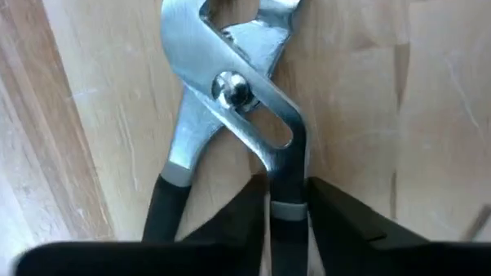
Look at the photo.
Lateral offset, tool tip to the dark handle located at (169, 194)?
Close to 5 centimeters left.
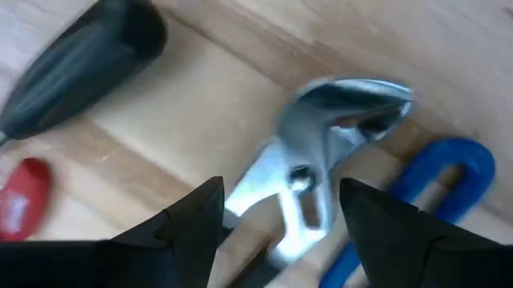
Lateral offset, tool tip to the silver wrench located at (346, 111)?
Close to 2 centimeters right.
